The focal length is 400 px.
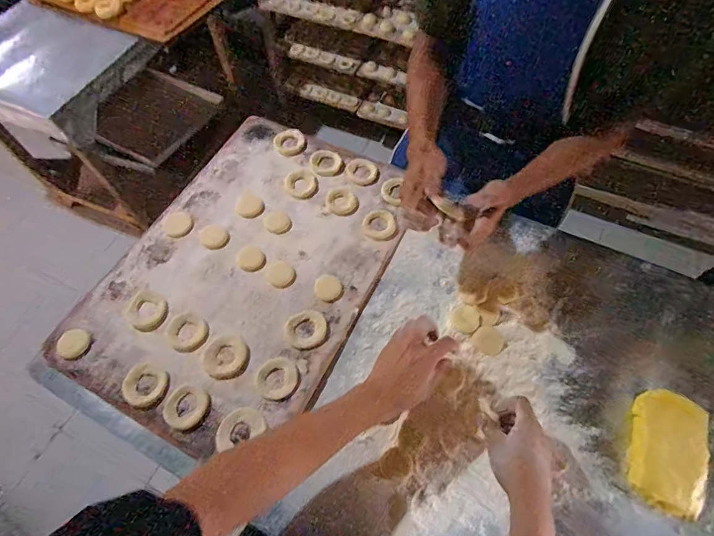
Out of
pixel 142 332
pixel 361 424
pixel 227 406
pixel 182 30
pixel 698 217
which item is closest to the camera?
pixel 361 424

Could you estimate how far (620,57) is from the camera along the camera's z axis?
0.666 meters

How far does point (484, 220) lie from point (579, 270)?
0.259 meters

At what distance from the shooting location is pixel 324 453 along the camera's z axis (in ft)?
1.577

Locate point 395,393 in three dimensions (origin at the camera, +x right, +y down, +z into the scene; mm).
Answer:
(48, 159, 505)

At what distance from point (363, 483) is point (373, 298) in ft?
0.911

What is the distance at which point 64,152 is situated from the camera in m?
1.780

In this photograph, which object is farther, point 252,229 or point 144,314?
point 252,229

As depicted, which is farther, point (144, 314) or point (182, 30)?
point (182, 30)

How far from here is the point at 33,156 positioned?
175.9cm

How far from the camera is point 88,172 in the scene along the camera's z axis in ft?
6.100

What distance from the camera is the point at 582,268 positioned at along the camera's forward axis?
70.5 cm

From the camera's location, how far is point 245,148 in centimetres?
83.8

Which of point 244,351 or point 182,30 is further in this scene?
point 182,30

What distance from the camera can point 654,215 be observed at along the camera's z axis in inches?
29.86

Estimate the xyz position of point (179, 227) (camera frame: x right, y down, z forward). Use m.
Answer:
(-0.330, -0.075, 0.738)

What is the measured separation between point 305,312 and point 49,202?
6.609 ft

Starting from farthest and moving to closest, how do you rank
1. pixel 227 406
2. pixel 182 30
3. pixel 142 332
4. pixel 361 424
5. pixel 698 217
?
pixel 182 30
pixel 698 217
pixel 142 332
pixel 227 406
pixel 361 424

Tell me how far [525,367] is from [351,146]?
1715 millimetres

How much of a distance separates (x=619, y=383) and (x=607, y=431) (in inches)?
3.10

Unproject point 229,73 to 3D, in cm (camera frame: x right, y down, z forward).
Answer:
(-58.2, -88.8, 182.0)

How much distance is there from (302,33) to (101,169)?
1117mm

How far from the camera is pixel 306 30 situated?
178.4 cm
